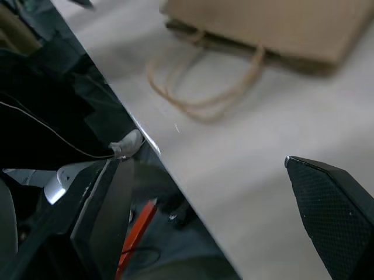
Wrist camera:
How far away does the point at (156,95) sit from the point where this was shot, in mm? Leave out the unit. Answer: 248
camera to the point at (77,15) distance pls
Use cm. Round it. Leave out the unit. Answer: 42
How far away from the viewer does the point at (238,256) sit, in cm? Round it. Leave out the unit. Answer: 14
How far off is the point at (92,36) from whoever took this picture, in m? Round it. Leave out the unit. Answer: 0.36
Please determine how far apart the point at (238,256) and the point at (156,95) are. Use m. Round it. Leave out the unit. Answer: 0.17
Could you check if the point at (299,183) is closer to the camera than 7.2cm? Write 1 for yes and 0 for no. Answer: 0
